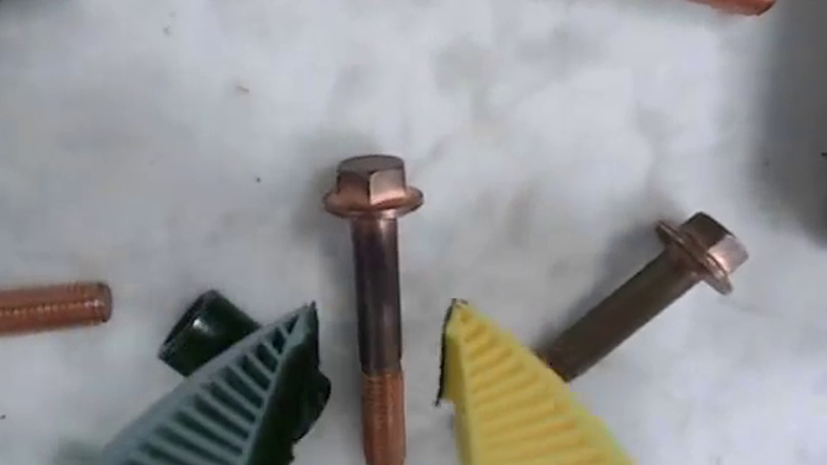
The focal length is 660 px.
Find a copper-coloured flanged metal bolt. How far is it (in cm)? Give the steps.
Position in the image: (702, 250)
Edges: (590, 367), (723, 227)
Size in the image = √((723 − 590)² + (367 − 227)²) = 193 px
Physical size ≈ 4.2 cm
Depth = focal length × physical size / size in the image = 660 × 4.2 / 193 = 14.4 cm
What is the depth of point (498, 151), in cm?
14.3
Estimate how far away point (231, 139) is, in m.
0.136
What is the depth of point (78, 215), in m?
0.136
